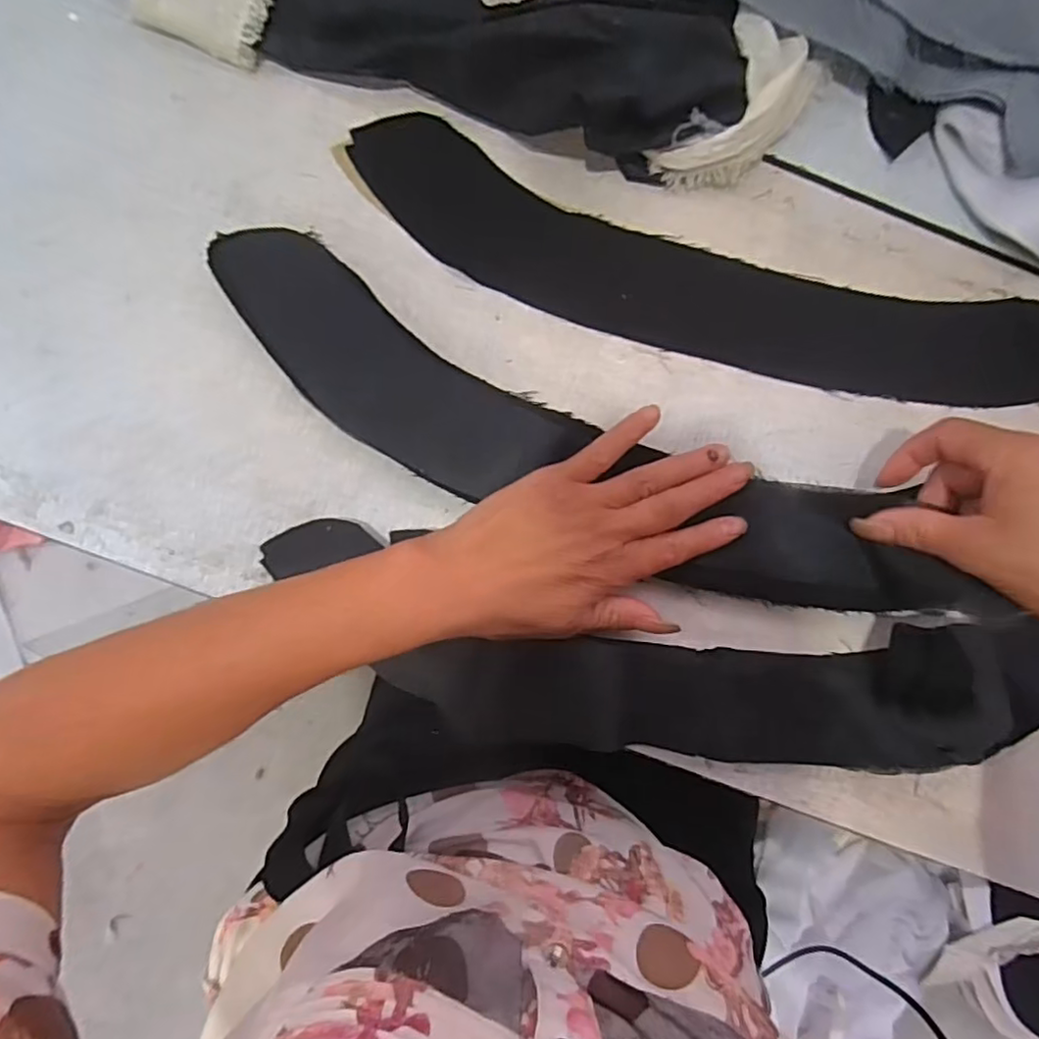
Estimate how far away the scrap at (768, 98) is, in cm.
34.6
